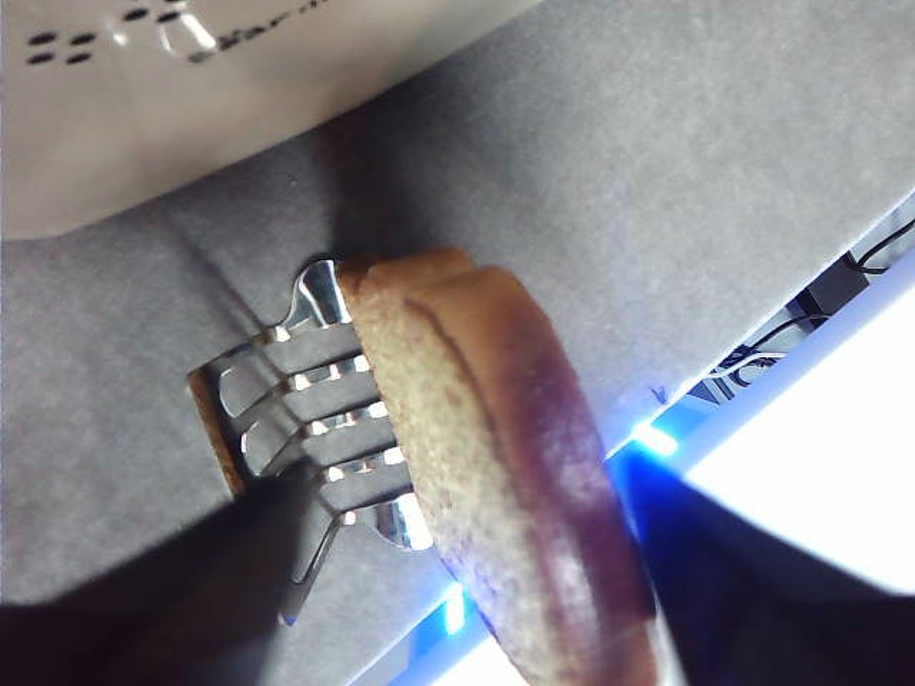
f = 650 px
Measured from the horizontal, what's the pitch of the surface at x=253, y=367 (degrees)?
1 deg
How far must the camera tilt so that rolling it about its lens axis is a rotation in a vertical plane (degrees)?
78 deg
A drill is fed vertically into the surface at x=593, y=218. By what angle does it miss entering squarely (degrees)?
0 deg
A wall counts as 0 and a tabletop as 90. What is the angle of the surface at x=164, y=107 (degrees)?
9 deg
